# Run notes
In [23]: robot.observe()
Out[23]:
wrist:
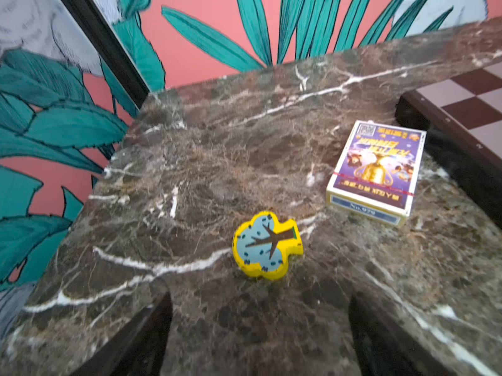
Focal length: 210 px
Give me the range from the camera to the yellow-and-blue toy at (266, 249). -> 16.4 cm
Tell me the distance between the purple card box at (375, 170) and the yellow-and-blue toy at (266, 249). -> 11.0 cm
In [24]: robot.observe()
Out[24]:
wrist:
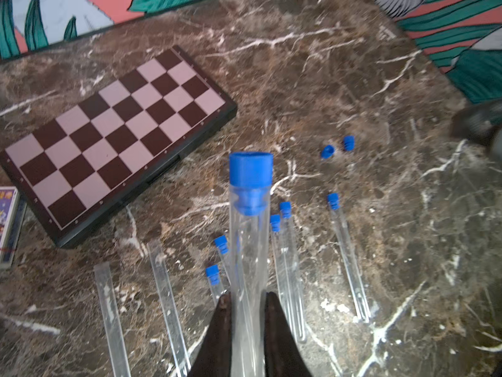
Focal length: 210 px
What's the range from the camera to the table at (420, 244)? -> 32.1 cm
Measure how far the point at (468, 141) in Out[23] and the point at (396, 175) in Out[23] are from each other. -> 5.4 cm
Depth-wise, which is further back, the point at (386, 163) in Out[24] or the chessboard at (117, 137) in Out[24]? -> the point at (386, 163) in Out[24]
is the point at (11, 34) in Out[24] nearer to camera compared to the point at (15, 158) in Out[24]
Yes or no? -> no
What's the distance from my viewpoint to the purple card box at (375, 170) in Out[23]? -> 17.4 cm
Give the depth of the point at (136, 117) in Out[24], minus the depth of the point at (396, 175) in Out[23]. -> 12.1 cm
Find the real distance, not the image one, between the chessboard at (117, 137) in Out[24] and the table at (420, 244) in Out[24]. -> 45.3 cm
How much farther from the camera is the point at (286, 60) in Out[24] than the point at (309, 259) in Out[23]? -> 22.8 cm
